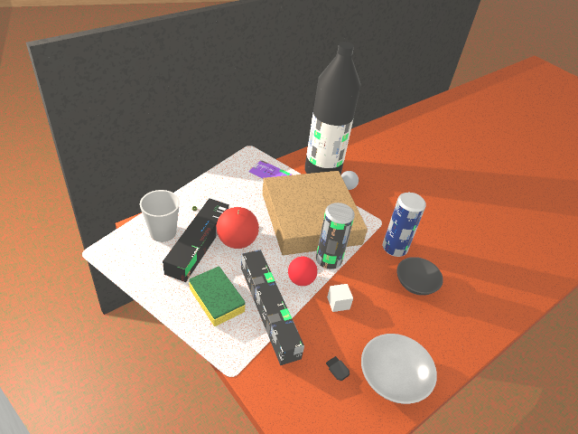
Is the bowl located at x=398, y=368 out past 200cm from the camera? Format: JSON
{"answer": false}

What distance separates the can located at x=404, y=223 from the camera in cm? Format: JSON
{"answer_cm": 94.7}

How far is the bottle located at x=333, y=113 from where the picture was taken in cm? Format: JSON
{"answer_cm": 103.2}

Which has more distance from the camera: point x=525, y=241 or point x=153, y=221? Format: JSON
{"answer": "point x=525, y=241"}

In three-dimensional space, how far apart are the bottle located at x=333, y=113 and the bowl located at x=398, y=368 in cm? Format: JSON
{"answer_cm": 51.2}

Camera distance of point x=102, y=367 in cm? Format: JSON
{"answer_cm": 148.0}

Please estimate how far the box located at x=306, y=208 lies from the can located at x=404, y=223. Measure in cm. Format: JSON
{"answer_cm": 19.7}

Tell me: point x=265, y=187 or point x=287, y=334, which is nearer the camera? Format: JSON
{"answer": "point x=287, y=334"}

